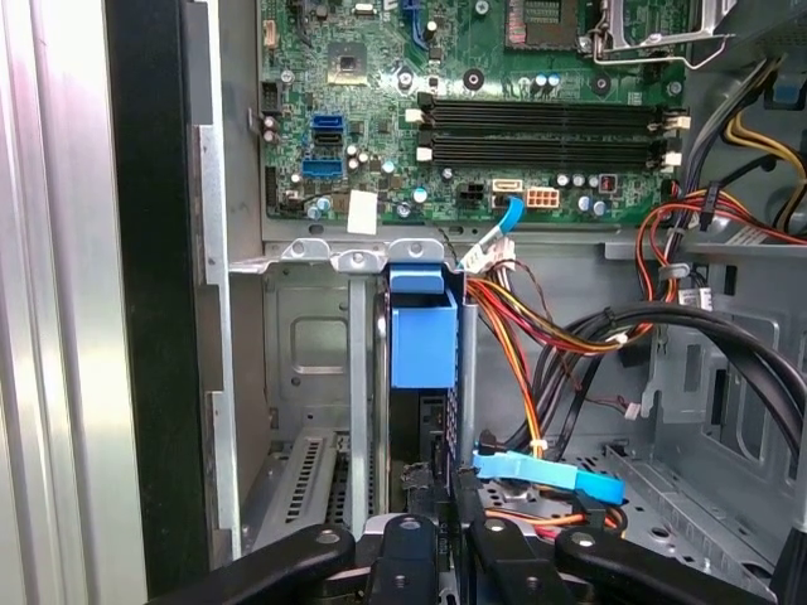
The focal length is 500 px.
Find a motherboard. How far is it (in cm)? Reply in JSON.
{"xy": [438, 107], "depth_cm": 28.3}
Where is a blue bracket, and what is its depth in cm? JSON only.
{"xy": [506, 465], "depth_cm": 19.7}
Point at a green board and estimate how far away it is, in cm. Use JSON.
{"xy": [304, 44], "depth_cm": 28.0}
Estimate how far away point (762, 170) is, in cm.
31.3
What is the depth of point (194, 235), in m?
0.139
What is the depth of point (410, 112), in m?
0.270
